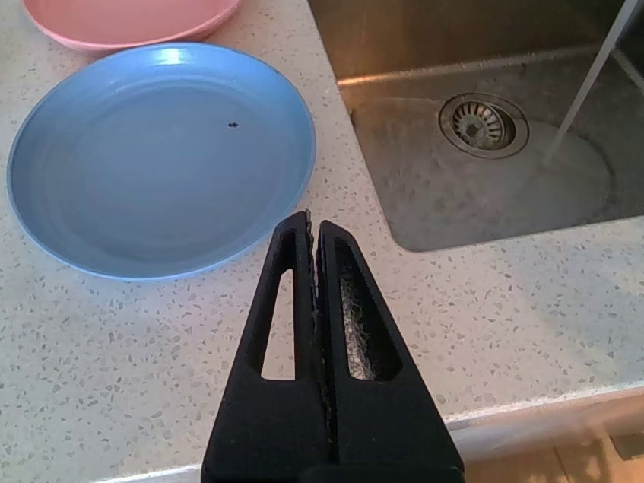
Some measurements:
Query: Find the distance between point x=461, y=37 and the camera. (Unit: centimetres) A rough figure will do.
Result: 71cm
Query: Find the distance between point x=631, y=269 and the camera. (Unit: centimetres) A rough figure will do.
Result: 33cm
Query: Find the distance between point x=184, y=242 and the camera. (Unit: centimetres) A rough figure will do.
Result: 31cm
